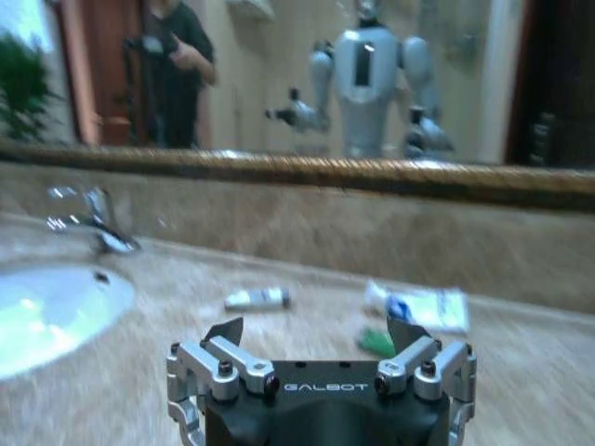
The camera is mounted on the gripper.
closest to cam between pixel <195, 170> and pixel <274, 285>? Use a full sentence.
Looking at pixel <195, 170> and pixel <274, 285>, the camera sits closer to pixel <274, 285>.
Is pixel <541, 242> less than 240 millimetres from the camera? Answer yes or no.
no
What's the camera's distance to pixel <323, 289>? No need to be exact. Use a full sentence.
Pixel <323, 289> lies at roughly 573 millimetres from the camera.
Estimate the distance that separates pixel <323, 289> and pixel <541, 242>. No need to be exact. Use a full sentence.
The segment joining pixel <323, 289> and pixel <541, 242> has a length of 403 millimetres.
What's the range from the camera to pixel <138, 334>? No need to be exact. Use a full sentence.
The camera's distance to pixel <138, 334> comes out to 460 millimetres.
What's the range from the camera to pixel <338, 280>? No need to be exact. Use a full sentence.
The depth at pixel <338, 280> is 599 millimetres.
